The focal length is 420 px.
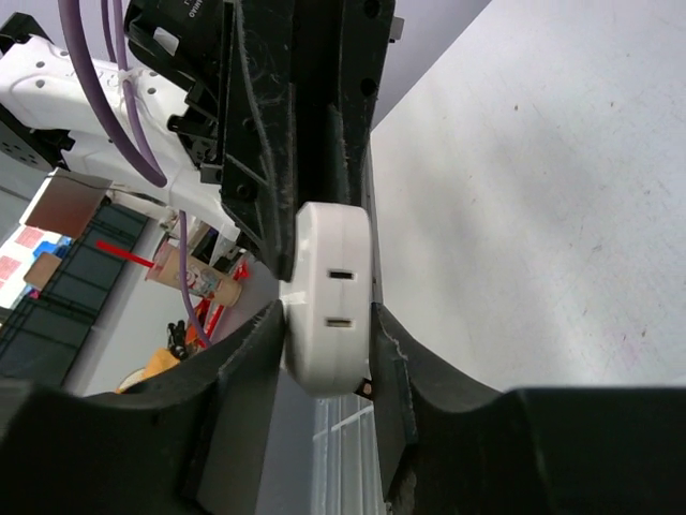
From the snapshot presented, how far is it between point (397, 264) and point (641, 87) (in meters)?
0.260

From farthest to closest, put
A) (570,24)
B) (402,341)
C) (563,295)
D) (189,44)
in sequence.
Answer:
(570,24), (563,295), (189,44), (402,341)

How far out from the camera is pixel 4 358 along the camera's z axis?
220.5 cm

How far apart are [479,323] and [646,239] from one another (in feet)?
0.411

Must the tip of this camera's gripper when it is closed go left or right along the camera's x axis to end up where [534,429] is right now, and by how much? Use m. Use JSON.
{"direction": "right", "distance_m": 0.021}

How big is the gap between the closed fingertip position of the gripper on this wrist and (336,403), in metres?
0.316

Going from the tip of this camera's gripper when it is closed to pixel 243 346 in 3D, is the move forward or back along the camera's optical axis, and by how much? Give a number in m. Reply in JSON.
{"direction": "back", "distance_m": 0.051}

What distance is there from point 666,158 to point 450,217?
0.612 feet

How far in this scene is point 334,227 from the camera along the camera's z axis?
0.116 metres

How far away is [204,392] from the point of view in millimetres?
69

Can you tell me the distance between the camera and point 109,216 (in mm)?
2636

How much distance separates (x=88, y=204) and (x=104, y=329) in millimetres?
1707

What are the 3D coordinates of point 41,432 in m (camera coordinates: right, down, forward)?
(-0.026, 0.014, 0.035)

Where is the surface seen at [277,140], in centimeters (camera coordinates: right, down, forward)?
(-2.4, -4.5, 15.3)

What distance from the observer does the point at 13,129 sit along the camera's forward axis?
1.222 feet

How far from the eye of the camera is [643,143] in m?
0.284

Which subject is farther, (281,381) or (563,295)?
(281,381)

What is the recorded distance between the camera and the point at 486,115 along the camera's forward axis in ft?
1.493

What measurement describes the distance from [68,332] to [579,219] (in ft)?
8.969

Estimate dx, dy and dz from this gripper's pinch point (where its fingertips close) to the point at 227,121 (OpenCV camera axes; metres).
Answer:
(-0.045, -0.079, 0.036)

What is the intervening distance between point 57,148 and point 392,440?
1.510 ft

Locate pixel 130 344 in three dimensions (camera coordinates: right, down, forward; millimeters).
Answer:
(-1224, 465, 2394)

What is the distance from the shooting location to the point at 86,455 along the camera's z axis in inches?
1.63

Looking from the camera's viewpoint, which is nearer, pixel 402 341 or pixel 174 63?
pixel 402 341

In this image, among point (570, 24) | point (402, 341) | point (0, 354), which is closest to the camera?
point (402, 341)

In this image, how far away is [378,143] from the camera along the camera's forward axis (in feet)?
2.179
